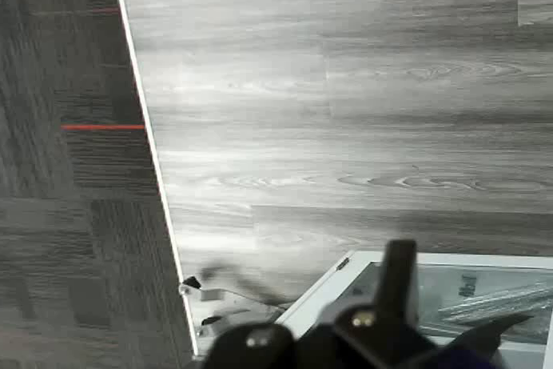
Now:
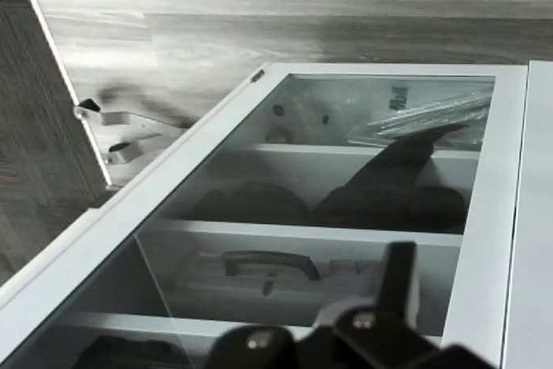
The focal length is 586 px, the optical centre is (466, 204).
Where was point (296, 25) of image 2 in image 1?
[379, 217]
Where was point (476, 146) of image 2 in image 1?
[542, 336]
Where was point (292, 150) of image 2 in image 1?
hidden
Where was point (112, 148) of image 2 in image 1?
[204, 321]
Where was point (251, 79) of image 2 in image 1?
[338, 266]
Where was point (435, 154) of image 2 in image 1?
[502, 346]
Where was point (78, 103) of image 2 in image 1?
[183, 280]
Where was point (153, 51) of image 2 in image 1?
[254, 237]
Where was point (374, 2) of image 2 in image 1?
[449, 199]
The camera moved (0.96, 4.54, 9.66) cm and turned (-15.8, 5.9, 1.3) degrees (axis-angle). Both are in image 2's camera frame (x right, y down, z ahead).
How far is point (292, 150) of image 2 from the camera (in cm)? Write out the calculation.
Match in image 1: hidden, so can't triangulate
Depth: about 112.5 cm
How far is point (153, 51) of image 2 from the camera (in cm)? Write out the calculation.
Match in image 1: (254, 237)
Lens distortion: small
With the camera's turn undone = (254, 237) rotated by (15.8, -5.9, -1.3) degrees = (176, 77)
Shift in y = 77 - 51 = 26 px
Pixels from centre = 77 - 204 = -127 px
Depth = (focal length * move down - pixels from centre * move ahead) / shift = (586 * 4.54 - (-127) * 9.66) / 26 = (2660.44 - (-1226.82)) / 26 = 3887.26 / 26 = 149.5 cm
